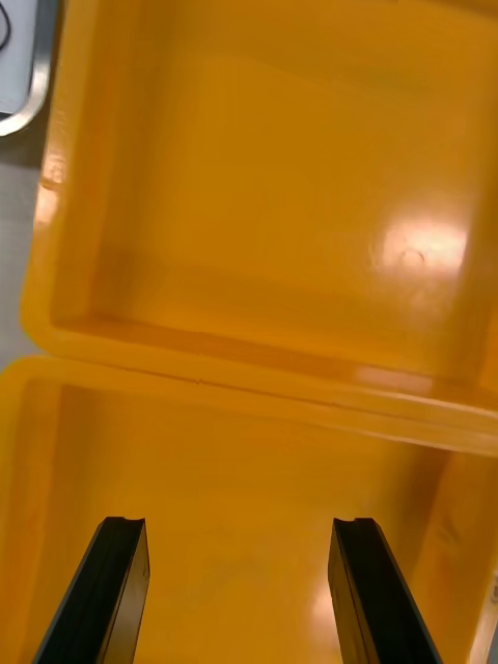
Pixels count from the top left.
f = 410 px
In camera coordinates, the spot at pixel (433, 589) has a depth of 32cm.
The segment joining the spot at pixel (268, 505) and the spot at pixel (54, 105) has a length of 30cm.
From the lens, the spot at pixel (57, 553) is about 31cm away.
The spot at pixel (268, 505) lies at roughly 32cm from the camera.
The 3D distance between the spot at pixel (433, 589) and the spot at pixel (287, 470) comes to 15cm.
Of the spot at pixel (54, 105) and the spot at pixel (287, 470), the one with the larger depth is the spot at pixel (287, 470).
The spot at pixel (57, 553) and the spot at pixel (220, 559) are 12cm apart.
